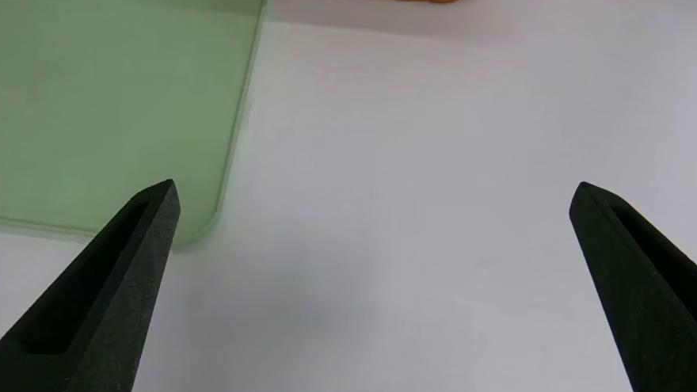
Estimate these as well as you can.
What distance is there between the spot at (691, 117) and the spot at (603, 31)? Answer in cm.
~10.6 cm
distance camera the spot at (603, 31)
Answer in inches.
The depth is 18.7 in.
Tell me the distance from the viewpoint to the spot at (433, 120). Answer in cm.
It's roughly 42.9 cm from the lens.
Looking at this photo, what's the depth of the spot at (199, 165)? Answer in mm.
Estimated at 399 mm.
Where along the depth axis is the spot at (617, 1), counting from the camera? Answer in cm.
About 49.0 cm.
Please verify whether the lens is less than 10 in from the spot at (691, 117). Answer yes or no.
No.
